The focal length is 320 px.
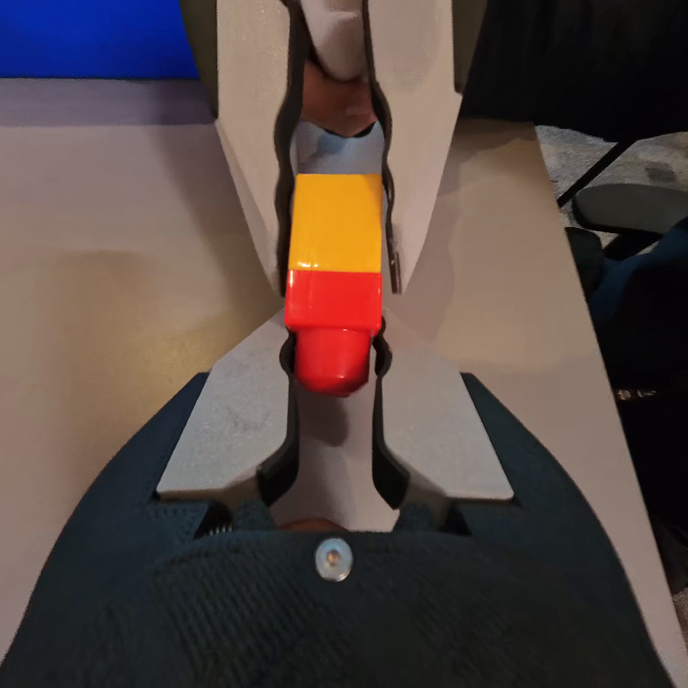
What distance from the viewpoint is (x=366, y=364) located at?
0.11 metres

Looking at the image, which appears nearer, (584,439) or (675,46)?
(584,439)

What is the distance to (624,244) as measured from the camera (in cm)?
56.2

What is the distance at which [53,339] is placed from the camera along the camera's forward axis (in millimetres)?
157

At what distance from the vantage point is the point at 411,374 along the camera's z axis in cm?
9.4

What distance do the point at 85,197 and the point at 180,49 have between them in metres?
0.12

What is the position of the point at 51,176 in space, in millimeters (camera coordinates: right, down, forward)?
(-175, -100, 185)

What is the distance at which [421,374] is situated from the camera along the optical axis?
94mm

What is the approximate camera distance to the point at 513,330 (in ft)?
0.67

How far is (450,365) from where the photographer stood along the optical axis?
0.320ft

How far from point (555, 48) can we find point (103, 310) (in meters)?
0.35

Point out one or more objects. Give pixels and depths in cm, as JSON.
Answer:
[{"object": "yellow block", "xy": [335, 221], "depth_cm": 10.8}, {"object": "red block", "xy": [333, 299], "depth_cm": 10.3}, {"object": "chair", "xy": [634, 204], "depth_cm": 49.1}, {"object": "beige table", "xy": [81, 245], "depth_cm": 17.4}]

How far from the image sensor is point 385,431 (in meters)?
0.08

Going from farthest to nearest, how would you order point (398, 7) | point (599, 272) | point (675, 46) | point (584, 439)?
point (599, 272), point (675, 46), point (584, 439), point (398, 7)

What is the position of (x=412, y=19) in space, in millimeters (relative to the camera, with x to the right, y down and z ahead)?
(21, -98, 94)

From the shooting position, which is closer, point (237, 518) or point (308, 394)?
point (237, 518)

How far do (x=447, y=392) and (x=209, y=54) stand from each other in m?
0.13

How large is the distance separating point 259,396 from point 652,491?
443mm
